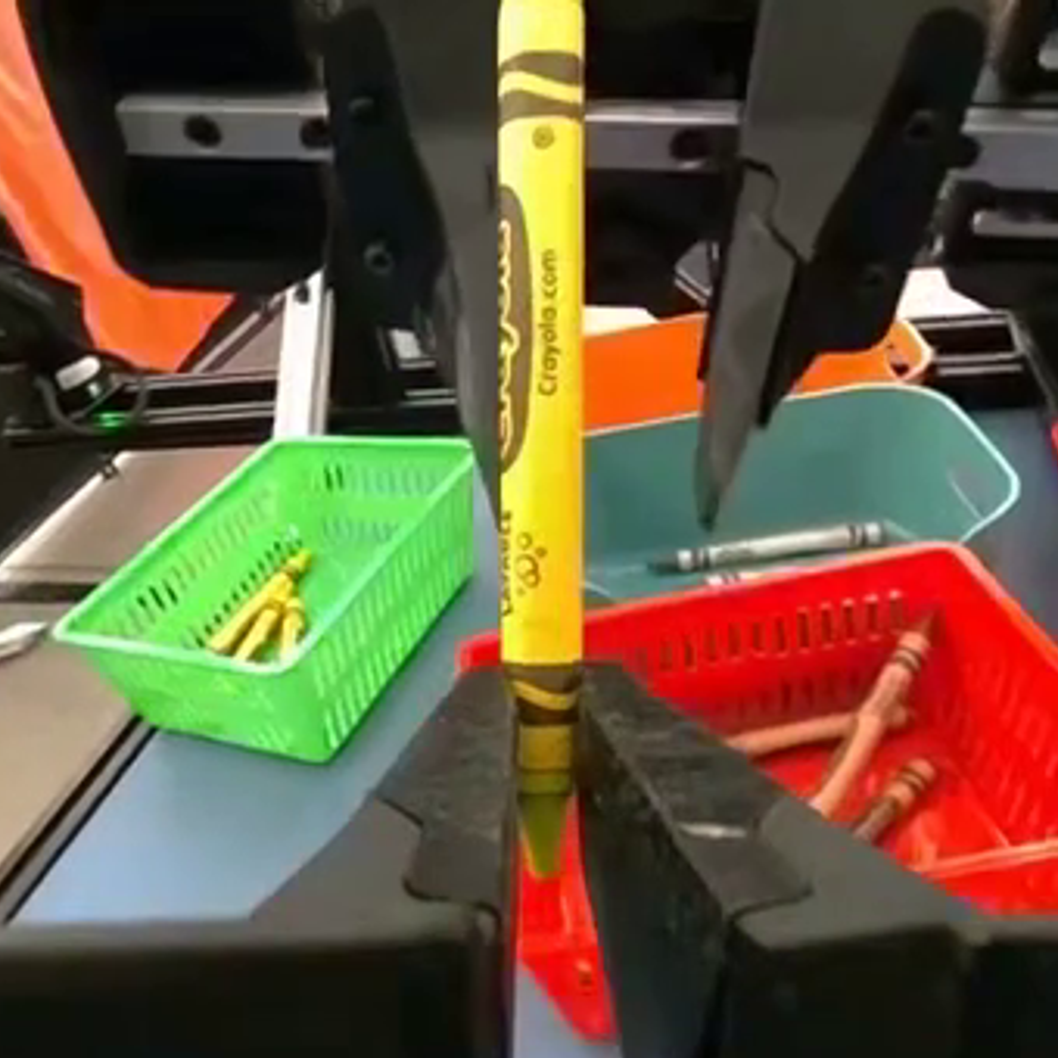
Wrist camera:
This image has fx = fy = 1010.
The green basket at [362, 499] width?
Roughly 15.9 cm.
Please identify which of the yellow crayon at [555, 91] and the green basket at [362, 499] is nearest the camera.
The yellow crayon, by the look of it.
